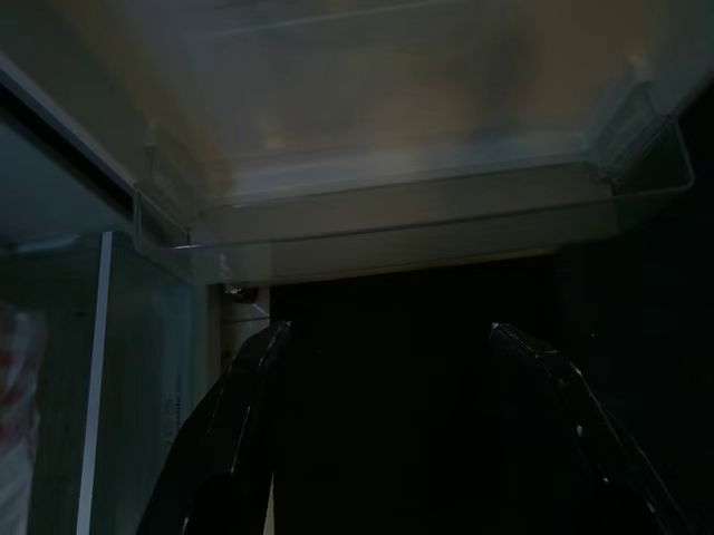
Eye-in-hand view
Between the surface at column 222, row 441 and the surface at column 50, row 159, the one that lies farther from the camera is the surface at column 50, row 159.
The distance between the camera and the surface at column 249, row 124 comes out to 16 in.
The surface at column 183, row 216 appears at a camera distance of 18 in.
